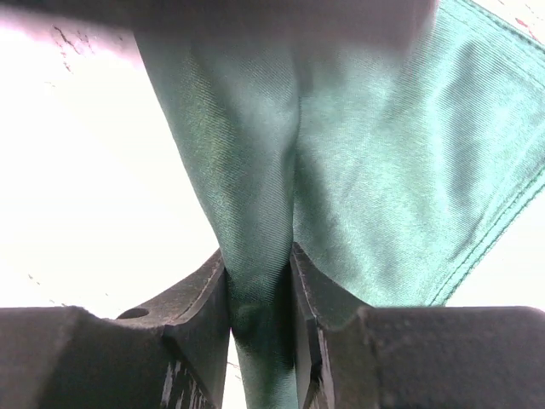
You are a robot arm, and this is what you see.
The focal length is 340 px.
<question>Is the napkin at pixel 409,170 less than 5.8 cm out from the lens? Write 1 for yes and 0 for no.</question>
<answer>0</answer>
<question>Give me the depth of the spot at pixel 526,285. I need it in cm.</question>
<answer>roughly 15.1 cm</answer>
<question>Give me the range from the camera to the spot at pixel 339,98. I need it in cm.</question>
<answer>roughly 13.2 cm</answer>
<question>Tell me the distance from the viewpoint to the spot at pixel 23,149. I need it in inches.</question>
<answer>roughly 5.8 in</answer>
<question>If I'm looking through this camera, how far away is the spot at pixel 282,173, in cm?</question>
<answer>roughly 12.4 cm</answer>
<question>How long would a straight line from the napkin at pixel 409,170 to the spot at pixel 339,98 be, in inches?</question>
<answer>roughly 1.7 in</answer>
